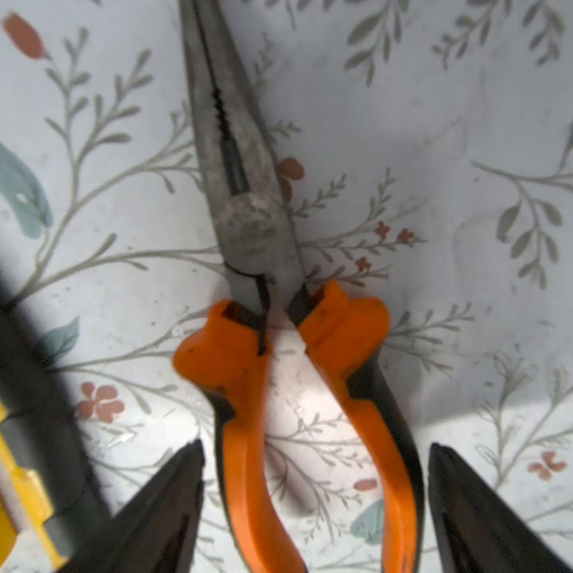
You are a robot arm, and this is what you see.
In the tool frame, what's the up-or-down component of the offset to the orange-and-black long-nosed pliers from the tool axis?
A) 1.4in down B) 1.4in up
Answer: B) 1.4in up
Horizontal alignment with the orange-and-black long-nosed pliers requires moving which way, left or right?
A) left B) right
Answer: A) left
